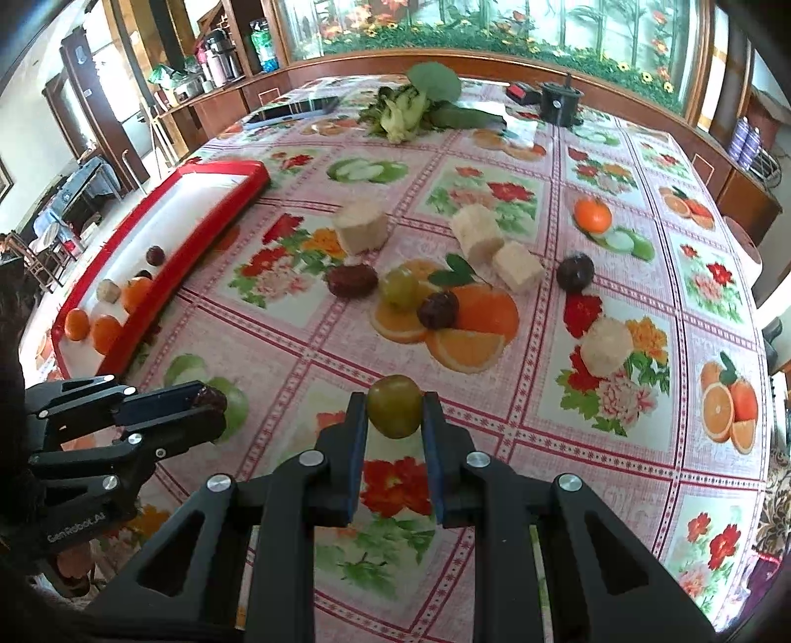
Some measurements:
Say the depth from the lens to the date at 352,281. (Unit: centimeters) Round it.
18
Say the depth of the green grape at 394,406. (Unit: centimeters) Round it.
11
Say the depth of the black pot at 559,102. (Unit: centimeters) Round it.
29
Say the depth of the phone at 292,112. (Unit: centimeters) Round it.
39
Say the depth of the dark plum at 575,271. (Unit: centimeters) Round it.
17
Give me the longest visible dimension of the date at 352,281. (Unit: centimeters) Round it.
3
